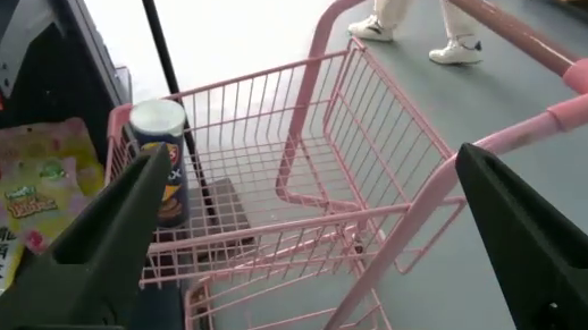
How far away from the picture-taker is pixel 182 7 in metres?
2.538

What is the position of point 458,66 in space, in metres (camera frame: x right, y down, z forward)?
(0.935, -0.566, 2.159)

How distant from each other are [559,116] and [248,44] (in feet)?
6.851

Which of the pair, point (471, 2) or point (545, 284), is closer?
point (545, 284)

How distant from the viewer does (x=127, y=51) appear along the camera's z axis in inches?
83.51

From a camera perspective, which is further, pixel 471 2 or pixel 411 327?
pixel 411 327

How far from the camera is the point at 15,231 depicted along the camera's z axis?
60.5cm

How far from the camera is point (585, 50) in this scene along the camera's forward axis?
2.235 metres

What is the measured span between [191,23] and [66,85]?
6.577 feet

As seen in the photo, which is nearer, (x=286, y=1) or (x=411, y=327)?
(x=411, y=327)

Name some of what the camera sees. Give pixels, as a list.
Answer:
- blue can (176, 183)

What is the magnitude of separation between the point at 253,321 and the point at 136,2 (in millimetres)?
2283

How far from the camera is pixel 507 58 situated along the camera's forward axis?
221.5 centimetres

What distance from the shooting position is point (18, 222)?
1.967 feet

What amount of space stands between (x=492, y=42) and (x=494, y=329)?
184.9 cm

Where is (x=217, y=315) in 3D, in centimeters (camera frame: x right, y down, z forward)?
(-22.0, 43.1, 104.5)

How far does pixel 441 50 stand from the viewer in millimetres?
2181

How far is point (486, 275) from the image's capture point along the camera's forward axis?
48.32 inches
